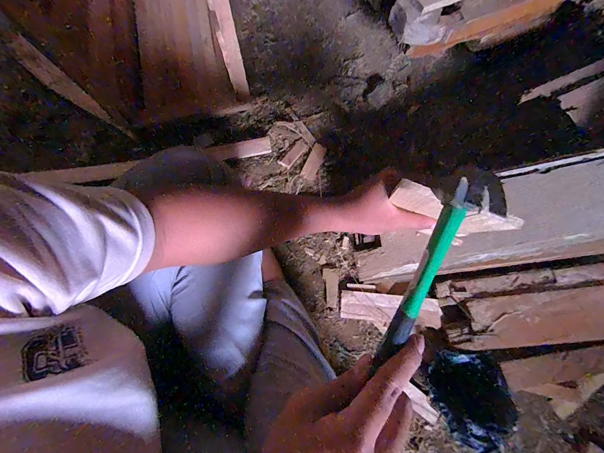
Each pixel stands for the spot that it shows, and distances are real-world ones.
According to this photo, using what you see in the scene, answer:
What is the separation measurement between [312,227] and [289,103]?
1.451 ft

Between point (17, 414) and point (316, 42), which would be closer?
point (17, 414)

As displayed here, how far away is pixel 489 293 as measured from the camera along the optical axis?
0.547 m

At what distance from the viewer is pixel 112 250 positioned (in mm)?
255

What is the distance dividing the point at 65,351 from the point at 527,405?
0.755 metres

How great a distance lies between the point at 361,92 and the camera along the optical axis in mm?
706

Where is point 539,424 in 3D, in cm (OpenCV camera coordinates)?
(45.6, 38.1, 54.1)

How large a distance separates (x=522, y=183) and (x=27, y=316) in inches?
24.49

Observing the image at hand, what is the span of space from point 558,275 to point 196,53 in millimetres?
947

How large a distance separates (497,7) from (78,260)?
765 millimetres

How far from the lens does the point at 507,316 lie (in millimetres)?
526

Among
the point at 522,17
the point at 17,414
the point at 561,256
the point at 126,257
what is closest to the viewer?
the point at 17,414

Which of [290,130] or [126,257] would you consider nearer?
[126,257]

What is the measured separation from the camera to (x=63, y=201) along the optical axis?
228 mm

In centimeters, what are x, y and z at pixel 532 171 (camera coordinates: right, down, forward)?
(37.4, -8.8, 45.6)

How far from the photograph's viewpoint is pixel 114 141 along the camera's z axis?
657mm

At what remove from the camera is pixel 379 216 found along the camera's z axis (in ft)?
1.239

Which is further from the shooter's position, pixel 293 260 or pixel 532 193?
pixel 293 260

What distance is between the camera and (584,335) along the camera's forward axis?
497mm

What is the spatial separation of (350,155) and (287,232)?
0.372 m

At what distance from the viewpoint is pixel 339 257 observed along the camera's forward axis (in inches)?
23.92

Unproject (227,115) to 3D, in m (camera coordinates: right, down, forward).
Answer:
(-0.186, -0.275, 0.696)

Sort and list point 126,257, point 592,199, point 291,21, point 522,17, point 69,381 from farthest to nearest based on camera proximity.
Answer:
point 291,21 → point 522,17 → point 592,199 → point 126,257 → point 69,381
